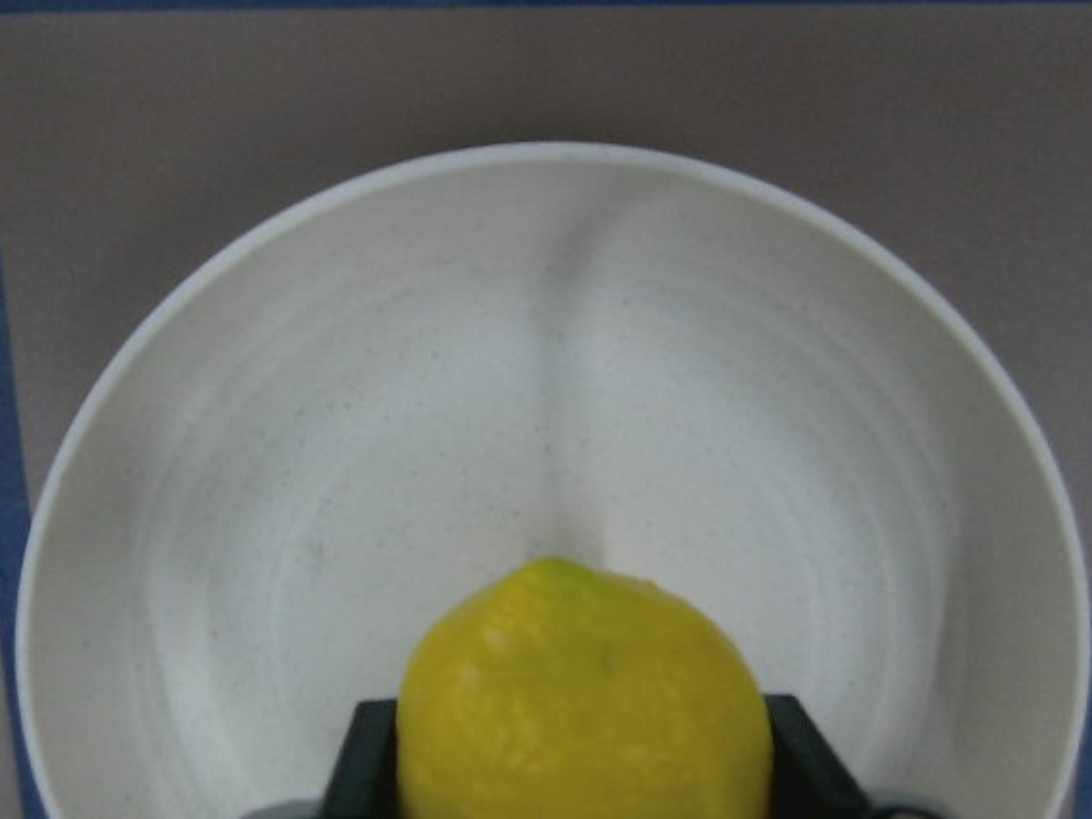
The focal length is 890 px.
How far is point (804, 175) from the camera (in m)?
0.173
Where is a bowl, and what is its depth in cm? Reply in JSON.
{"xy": [477, 362], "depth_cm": 17.6}
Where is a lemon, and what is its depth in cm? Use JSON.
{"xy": [588, 741], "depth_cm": 11.9}
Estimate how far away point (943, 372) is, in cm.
15.9
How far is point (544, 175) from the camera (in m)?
0.151
